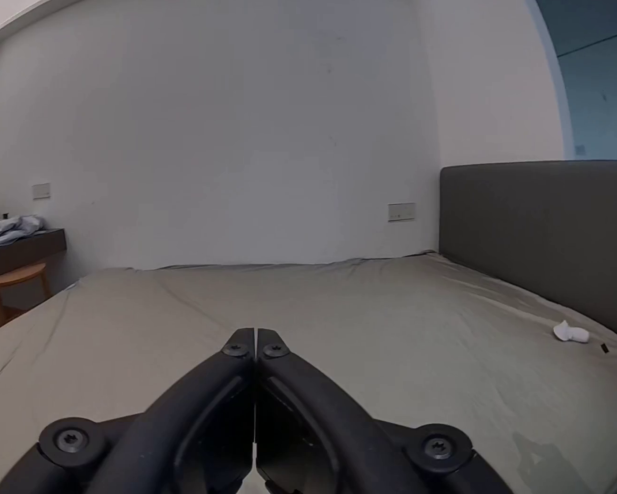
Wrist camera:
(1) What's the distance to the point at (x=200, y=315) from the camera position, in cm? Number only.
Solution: 85.0
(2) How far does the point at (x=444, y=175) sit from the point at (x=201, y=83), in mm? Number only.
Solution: 1414
